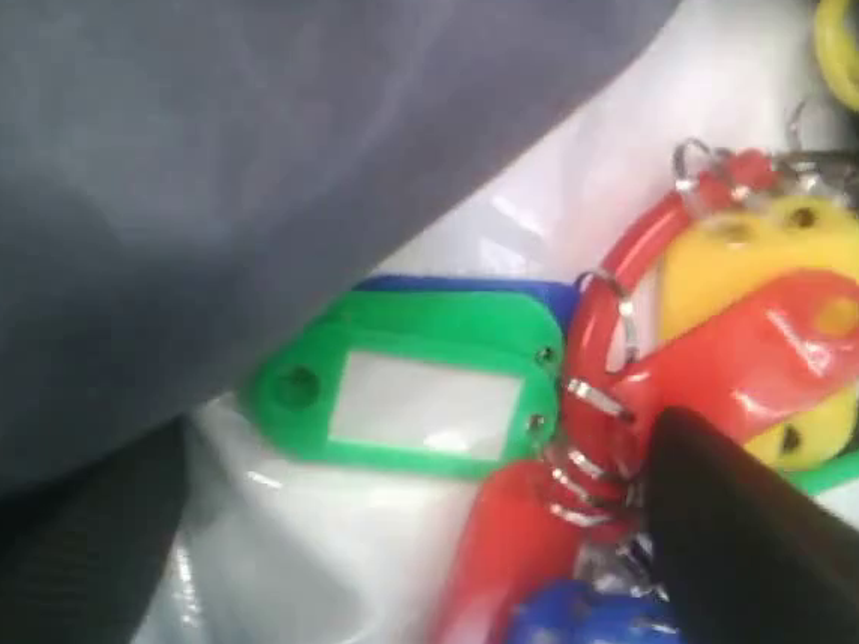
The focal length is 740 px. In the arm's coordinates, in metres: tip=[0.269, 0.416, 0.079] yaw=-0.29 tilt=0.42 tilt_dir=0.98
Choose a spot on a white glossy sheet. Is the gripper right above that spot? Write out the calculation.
White glossy sheet: at (319, 577)
Where the gripper would land: (418, 455)
Error right in the image ~ -0.015 m
Error up in the image ~ -0.012 m
Image right, in the arm's axes = (cos(yaw), sin(yaw)) = (cos(-0.29), sin(-0.29)) = (0.958, -0.286)
Image up, in the arm's axes = (-sin(yaw), cos(yaw)) = (0.286, 0.958)
Move = error right * image right + error up * image up = -0.015 * (0.958, -0.286) + (-0.012) * (0.286, 0.958) = (-0.018, -0.007) m
Goal = tip + move = (0.269, 0.416) + (-0.018, -0.007) = (0.251, 0.409) m
Length of the move = sqrt((-0.018)**2 + (-0.007)**2) = 0.019 m
Lined up (within 0.02 m)? 0.019 < 0.02, so yes
